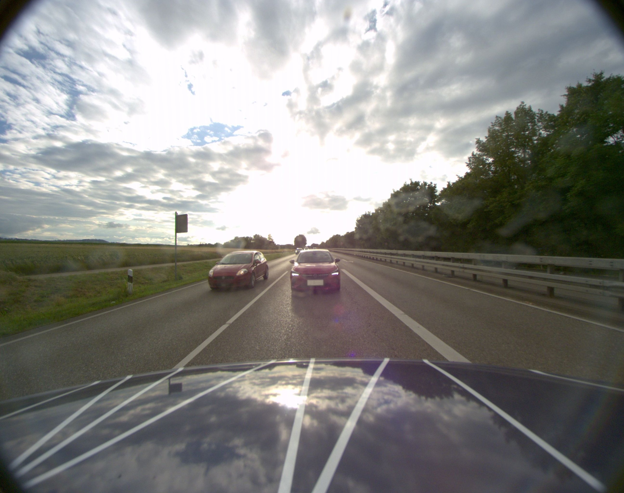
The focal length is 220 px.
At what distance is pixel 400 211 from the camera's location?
3976 centimetres

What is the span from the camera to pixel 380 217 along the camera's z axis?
53816 millimetres

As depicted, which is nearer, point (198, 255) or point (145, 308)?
point (145, 308)

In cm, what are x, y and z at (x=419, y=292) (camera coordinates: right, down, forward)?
(365, 150, 754)

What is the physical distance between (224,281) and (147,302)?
2.47 meters

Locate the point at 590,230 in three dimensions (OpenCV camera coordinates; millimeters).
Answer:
(17884, -1188, 14121)

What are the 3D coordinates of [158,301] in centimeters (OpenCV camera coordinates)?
(-526, 178, 746)

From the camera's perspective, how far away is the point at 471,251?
2555cm

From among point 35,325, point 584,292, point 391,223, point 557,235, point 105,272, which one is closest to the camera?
point 584,292

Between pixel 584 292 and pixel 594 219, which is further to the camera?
pixel 594 219

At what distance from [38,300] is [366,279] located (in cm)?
1262

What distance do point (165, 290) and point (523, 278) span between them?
1233cm

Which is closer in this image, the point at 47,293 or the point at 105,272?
the point at 47,293

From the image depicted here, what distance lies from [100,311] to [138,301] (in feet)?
3.88

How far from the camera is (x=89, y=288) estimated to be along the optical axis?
9494 millimetres

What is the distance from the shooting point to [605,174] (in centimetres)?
1173

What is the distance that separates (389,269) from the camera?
49.0 ft

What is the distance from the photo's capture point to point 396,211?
39.7 meters

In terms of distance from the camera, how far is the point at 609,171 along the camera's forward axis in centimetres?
1164

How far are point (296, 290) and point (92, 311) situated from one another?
234 inches

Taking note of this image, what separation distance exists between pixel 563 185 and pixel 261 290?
21.2m

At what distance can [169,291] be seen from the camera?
9.17 m

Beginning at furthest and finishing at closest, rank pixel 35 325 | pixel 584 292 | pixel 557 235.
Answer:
pixel 557 235, pixel 35 325, pixel 584 292
